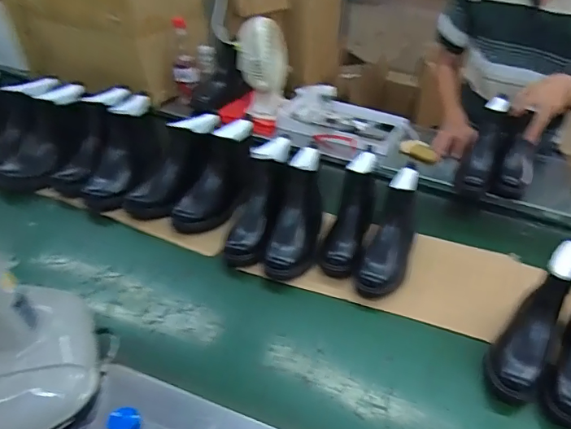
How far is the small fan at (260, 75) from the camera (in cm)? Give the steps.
Opposite edges: (262, 16), (262, 136)
Actual size ≈ 31.4 cm
Size in the image = 136 - 16 = 120 px
Focal length ≈ 460 px
Distance = focal length * actual size / size in the image = 460 * 31.4 / 120 = 120.4 cm
